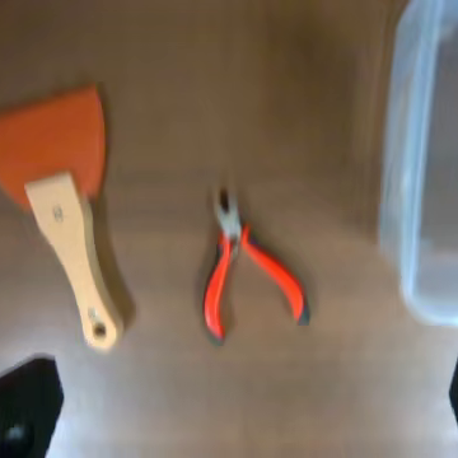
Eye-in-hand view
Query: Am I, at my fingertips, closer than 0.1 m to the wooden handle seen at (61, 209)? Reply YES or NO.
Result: NO
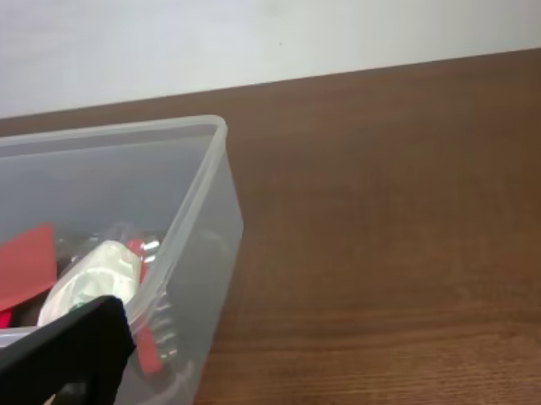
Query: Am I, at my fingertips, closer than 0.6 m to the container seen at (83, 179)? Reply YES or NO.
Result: YES
